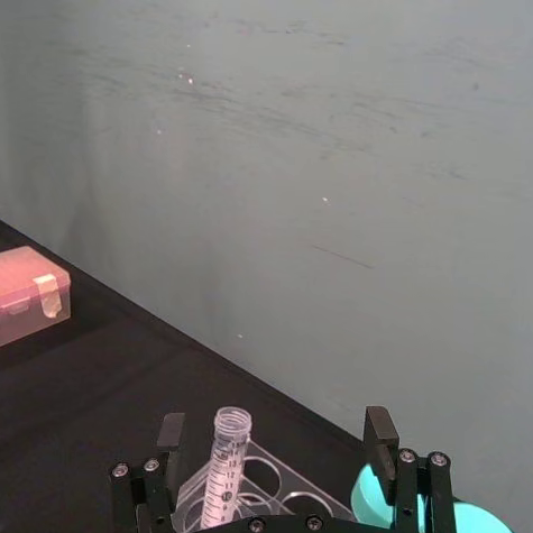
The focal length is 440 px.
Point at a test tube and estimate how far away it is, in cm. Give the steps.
Location: (233, 423)
Edges: (210, 466), (241, 471)
Size in the image = sqrt((241 - 210)**2 + (471 - 466)**2) = 31 px
True size ~ 1.6 cm
Distance = focal length * true size / size in the image = 440 * 1.6 / 31 = 22.7 cm
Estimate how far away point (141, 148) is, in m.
0.920
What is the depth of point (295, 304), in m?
0.816
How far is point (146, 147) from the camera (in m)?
0.910
